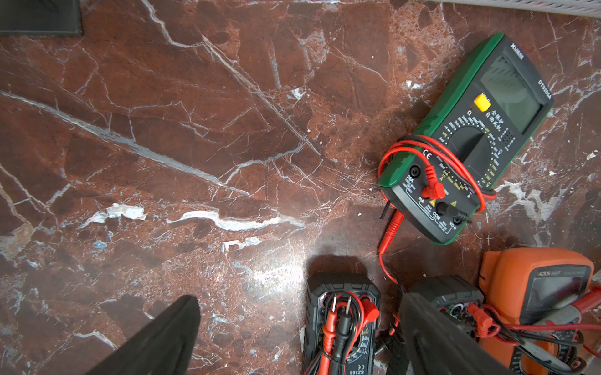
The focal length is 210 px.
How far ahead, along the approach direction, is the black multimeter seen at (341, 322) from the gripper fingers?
3.9 centimetres
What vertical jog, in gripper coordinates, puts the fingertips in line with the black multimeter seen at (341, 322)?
Down: 7.3 centimetres
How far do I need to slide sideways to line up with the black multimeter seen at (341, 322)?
Right: 3.3 centimetres
